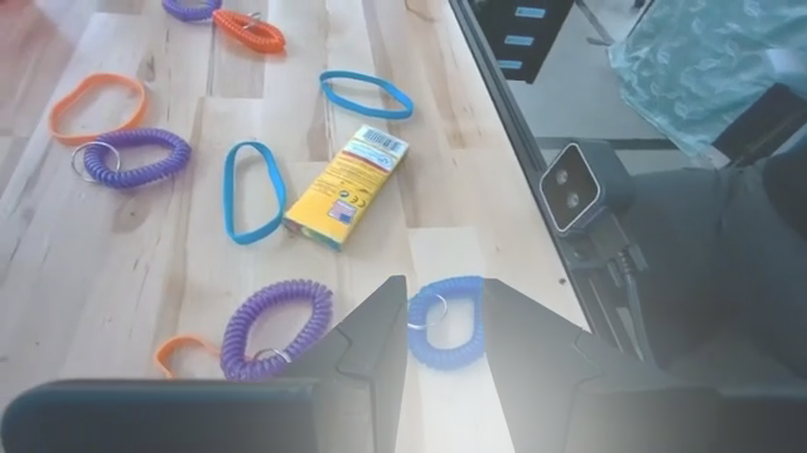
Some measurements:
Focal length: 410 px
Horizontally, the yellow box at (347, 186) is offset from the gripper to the left.
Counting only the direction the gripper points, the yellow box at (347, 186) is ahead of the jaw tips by 14 cm.
